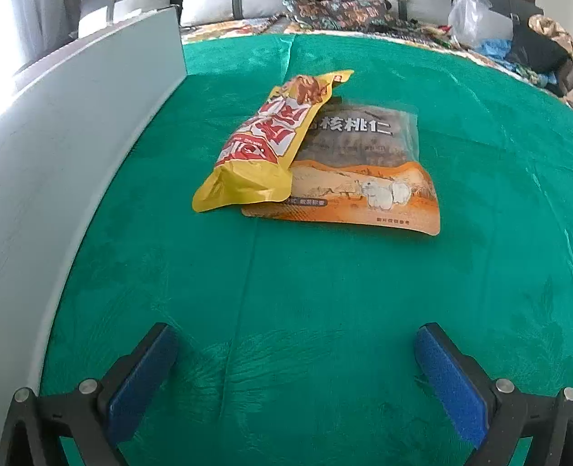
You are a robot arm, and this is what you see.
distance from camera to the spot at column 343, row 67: 28 cm
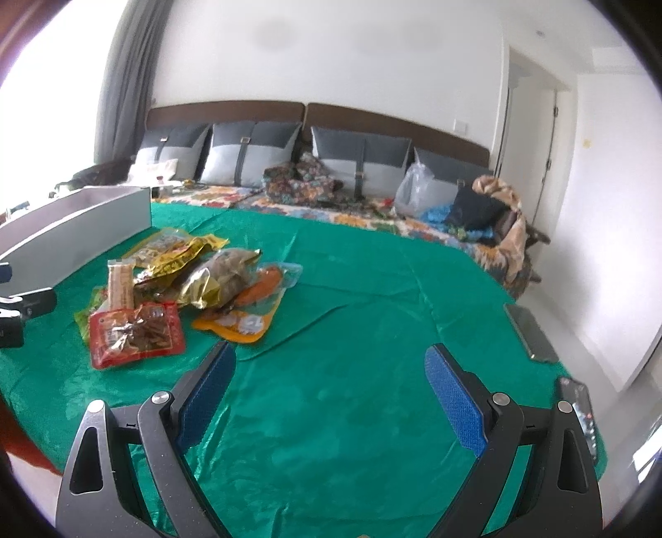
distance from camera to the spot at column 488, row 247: 105 cm
